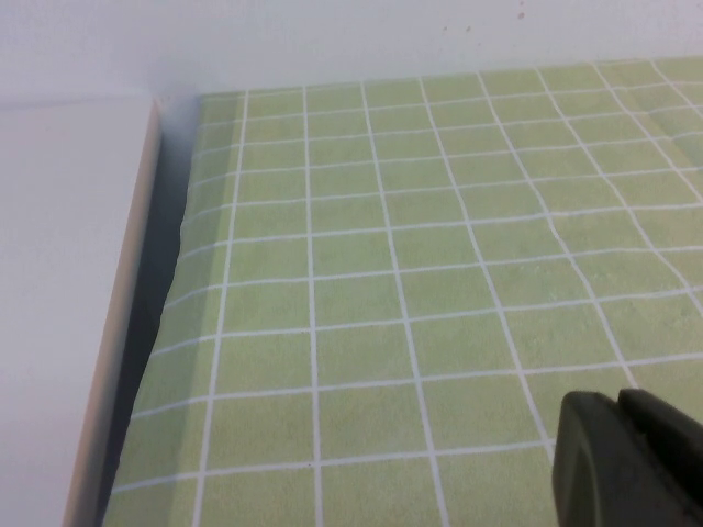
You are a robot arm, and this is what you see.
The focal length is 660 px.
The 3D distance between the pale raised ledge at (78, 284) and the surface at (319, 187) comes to 17 cm.
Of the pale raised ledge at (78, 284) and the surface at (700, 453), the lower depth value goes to the surface at (700, 453).
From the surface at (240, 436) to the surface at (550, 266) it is 21 cm.
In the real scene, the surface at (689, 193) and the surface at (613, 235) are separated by 8 cm, point to point.
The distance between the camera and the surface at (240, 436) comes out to 31 cm.
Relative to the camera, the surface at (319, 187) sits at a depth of 47 cm.
